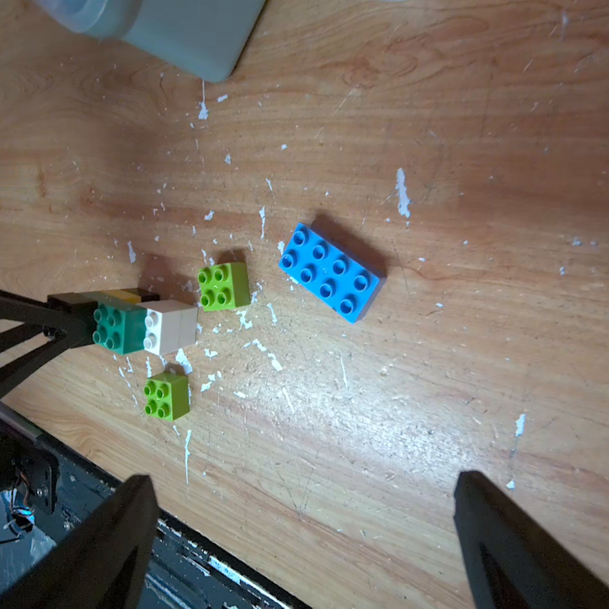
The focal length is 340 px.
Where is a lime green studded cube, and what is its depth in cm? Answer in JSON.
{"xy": [225, 286], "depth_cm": 25.5}
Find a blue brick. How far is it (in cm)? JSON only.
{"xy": [343, 284], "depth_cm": 21.0}
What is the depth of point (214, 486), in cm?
30.3
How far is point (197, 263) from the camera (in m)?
0.292
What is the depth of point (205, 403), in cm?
30.0
